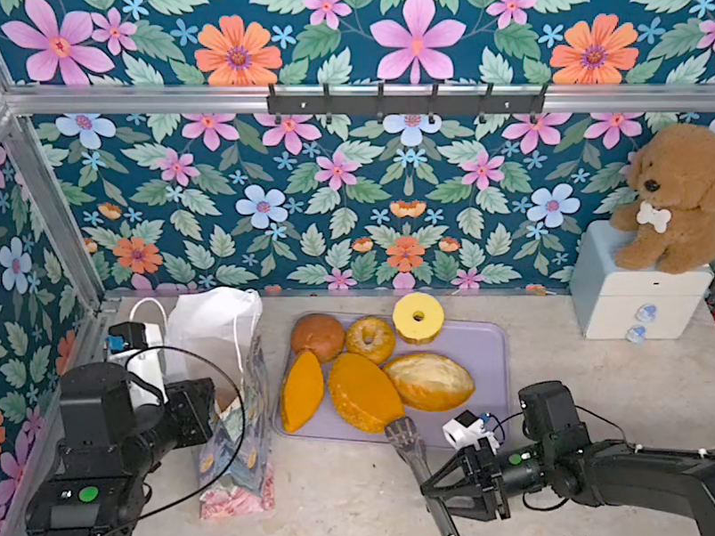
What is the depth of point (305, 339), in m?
1.100
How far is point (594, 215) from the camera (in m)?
1.140
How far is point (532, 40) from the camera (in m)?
0.901
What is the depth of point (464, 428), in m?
0.890
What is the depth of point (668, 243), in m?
1.002
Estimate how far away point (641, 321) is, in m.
1.105
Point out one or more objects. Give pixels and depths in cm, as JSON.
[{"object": "floral paper bag", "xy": [220, 334], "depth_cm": 90.9}, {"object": "yellow bagel", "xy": [371, 337], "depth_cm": 113.2}, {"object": "round brown bun", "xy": [314, 333], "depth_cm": 109.4}, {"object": "orange pointed bread", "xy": [303, 395], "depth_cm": 104.9}, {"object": "yellow ring donut", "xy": [418, 317], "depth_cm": 112.9}, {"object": "brown plush dog", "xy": [688, 198], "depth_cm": 92.7}]
